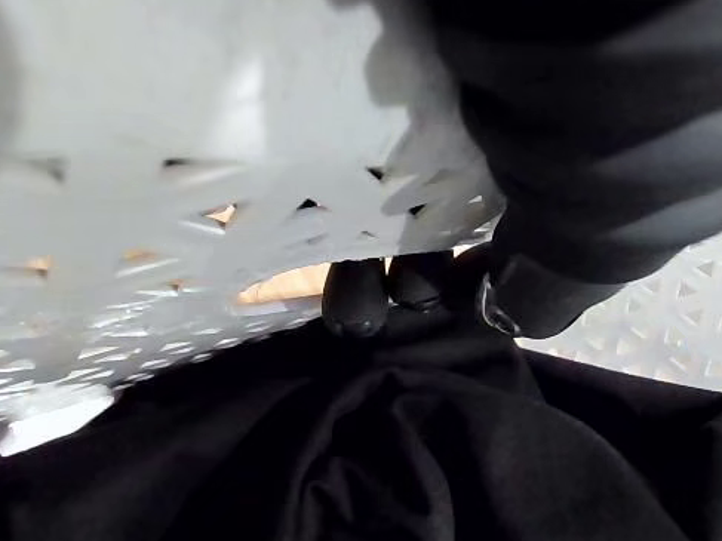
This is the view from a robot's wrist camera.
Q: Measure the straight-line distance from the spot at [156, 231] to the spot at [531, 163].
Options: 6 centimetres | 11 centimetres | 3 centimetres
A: 6 centimetres
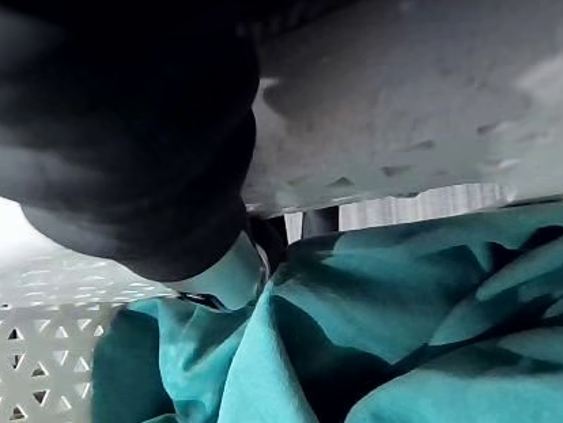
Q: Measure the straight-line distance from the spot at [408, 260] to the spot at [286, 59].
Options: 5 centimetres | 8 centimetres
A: 8 centimetres
